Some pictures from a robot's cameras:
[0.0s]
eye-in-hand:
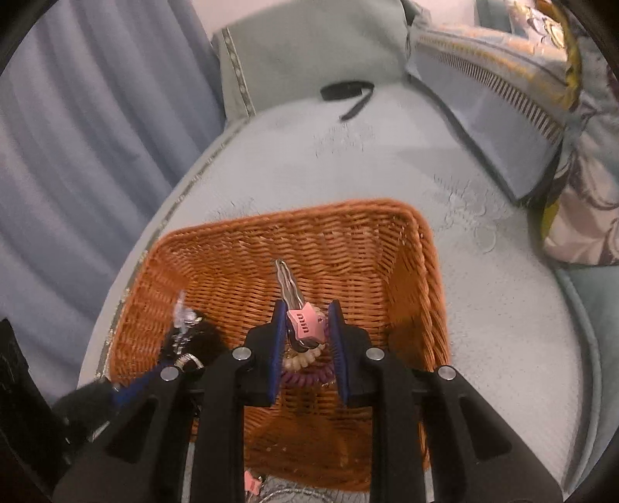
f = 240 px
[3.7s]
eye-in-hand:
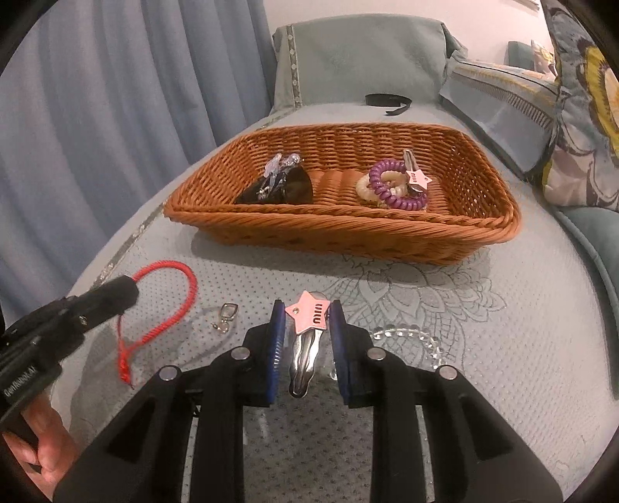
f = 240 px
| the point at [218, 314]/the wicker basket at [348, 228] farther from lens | the point at [218, 314] |
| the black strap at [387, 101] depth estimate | 737 mm |
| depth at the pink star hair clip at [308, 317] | 116 mm |
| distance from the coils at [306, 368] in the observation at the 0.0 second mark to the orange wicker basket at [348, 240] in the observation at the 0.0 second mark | 107 mm |
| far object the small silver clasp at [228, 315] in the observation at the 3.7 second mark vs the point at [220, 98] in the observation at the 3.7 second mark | the point at [220, 98] in the observation at the 3.7 second mark |
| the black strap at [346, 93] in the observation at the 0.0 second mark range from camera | 646 mm |
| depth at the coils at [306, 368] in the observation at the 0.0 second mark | 148 mm |
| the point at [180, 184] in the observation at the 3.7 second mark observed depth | 423 mm |
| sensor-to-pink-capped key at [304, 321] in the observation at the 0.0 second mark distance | 119 mm |
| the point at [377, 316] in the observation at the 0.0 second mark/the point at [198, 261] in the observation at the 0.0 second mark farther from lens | the point at [198, 261] in the observation at the 0.0 second mark |
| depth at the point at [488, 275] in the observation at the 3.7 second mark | 154 mm |
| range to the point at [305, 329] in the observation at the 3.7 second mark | 113 mm |
